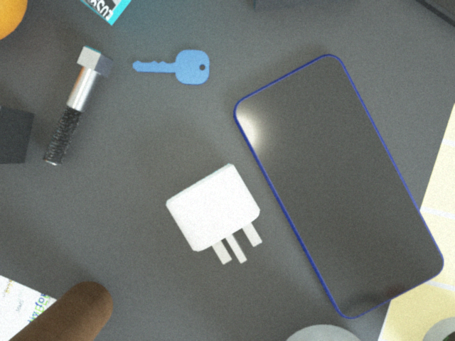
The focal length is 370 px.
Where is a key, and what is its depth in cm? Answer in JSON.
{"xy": [181, 67], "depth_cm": 23.3}
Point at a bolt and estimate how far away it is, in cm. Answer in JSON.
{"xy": [77, 101], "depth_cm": 22.2}
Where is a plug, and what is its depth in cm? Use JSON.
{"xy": [216, 213], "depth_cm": 20.6}
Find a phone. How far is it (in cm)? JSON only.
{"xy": [338, 186], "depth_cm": 23.0}
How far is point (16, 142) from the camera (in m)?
0.223
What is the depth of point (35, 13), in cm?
23.5
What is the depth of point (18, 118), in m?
0.219
